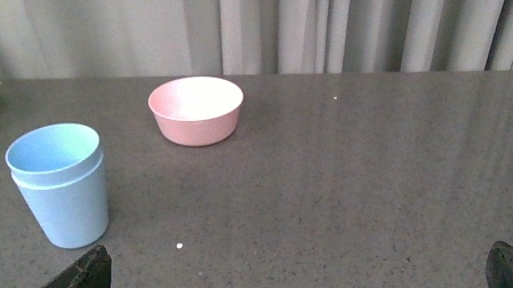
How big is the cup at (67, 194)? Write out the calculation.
Real size ≈ 11.4 cm
Endpoints: (45, 127), (84, 244)
Size in the image = √((84 − 45)² + (244 − 127)²) = 123 px
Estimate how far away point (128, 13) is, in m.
0.69
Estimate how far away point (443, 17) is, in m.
0.72
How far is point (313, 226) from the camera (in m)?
0.44
